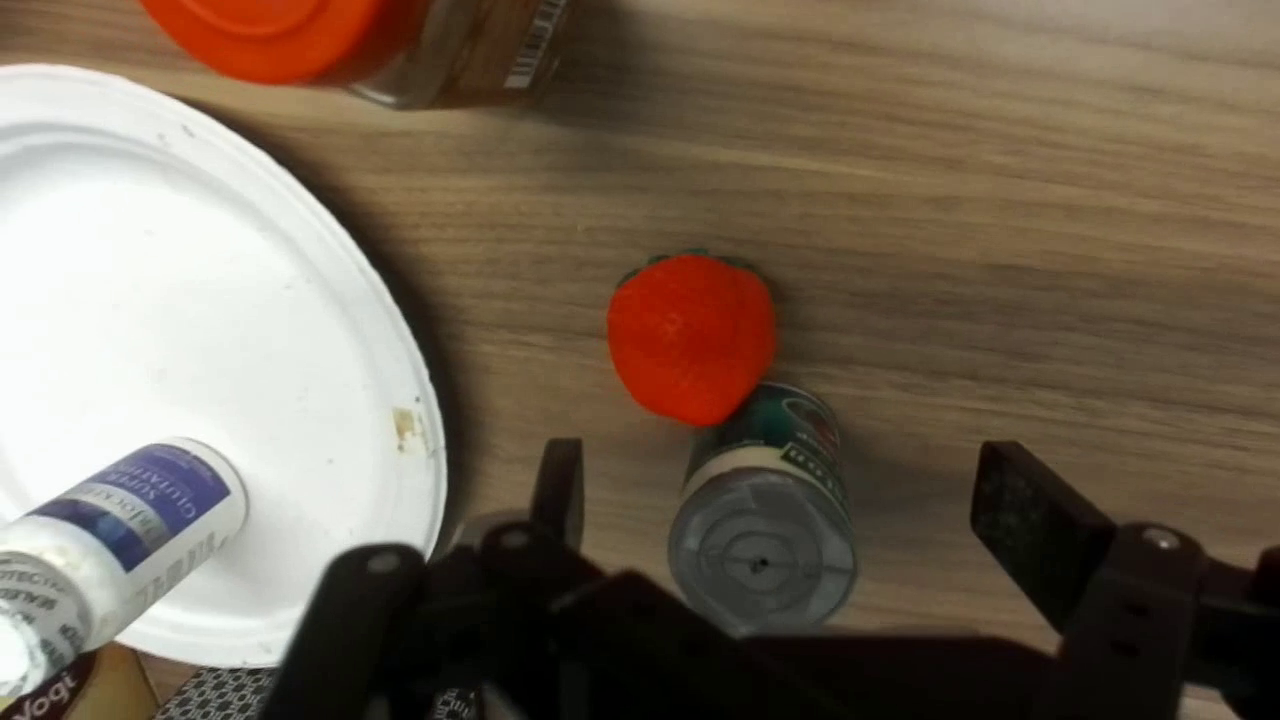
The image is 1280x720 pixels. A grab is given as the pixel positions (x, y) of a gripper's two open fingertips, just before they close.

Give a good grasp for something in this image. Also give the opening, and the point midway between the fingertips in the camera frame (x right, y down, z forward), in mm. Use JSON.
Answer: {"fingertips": [[574, 322], [825, 317]], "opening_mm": 71, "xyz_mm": [15, -12, 206]}

